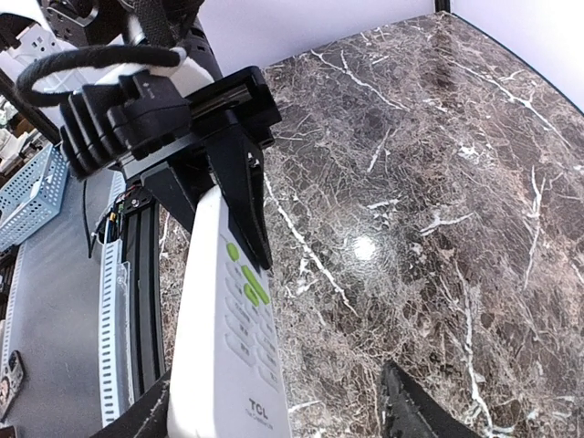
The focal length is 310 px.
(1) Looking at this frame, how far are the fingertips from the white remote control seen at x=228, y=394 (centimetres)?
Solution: roughly 2.4 centimetres
